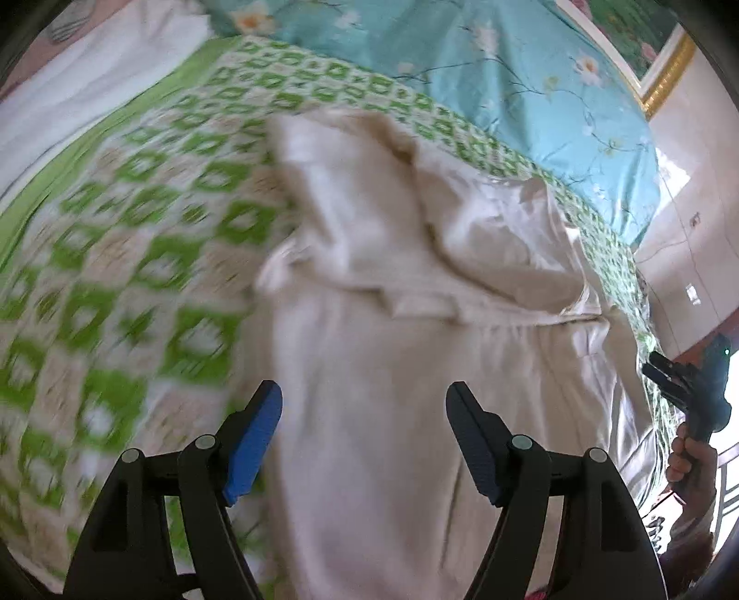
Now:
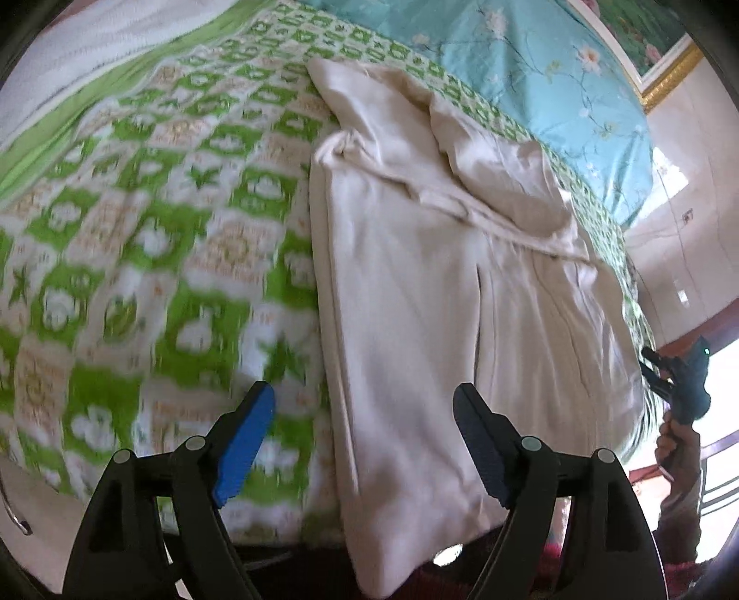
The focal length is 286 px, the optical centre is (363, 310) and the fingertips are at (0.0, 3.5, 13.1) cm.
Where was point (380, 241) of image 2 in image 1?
[339, 393]
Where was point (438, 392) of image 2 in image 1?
[399, 556]
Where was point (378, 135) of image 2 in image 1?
[345, 223]
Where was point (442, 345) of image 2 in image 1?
[407, 511]
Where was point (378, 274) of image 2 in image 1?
[335, 445]
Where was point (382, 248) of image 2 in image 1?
[341, 403]
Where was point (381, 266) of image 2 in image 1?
[339, 432]
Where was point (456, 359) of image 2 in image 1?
[424, 516]
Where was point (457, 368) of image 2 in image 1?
[425, 524]
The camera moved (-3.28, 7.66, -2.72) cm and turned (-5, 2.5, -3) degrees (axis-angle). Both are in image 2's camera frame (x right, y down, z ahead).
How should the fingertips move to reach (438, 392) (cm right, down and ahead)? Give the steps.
Same point in image 1: (399, 556)
Lens distortion: too large to triangulate
Estimated depth ≈ 14.8 cm
Right of the camera ≈ 4.1 cm
Down from the camera ≈ 4.5 cm
From the fingertips = (right, down, depth) − fingertips = (4.1, 4.5, 14.8) − (0.0, 3.5, 13.1) = (4.1, 1.0, 1.7) cm
Between the fingers? maybe
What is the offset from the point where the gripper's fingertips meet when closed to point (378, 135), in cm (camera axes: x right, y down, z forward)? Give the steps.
Same point in image 1: (345, 223)
Lens distortion: too large to triangulate
Estimated depth ≈ 23.5 cm
Right of the camera ≈ 1.5 cm
Down from the camera ≈ -16.7 cm
From the fingertips = (right, down, depth) − fingertips = (1.5, -16.7, 23.5) − (0.0, 3.5, 13.1) = (1.5, -20.2, 10.4) cm
Between the fingers? no
